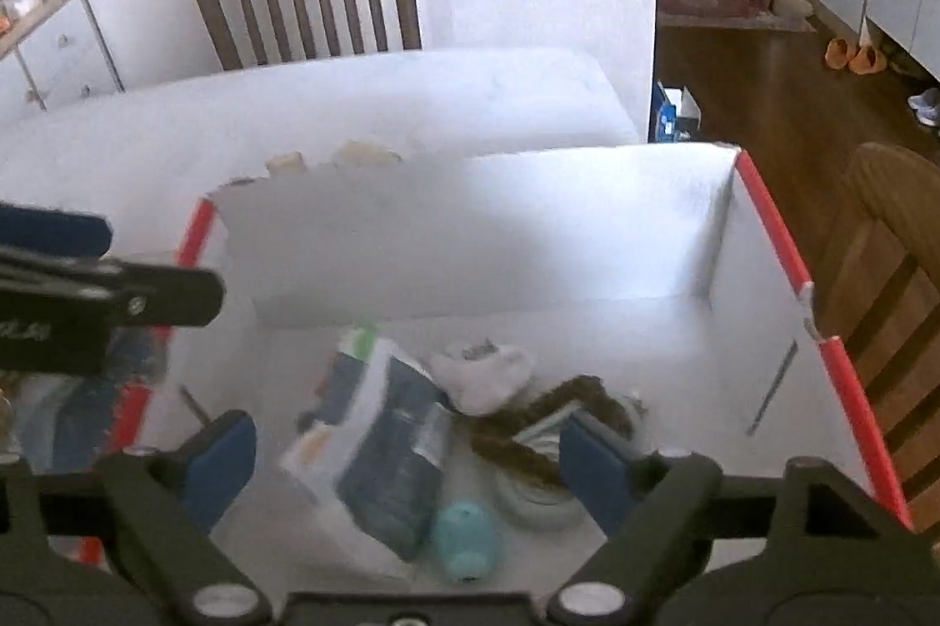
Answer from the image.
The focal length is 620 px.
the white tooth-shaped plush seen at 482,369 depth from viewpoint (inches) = 11.8
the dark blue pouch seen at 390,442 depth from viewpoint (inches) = 10.8
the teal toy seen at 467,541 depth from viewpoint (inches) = 9.9
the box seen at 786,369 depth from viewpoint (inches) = 9.1
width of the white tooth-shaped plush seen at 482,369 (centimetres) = 5.0
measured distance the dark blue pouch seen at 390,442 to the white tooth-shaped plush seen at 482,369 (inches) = 2.4
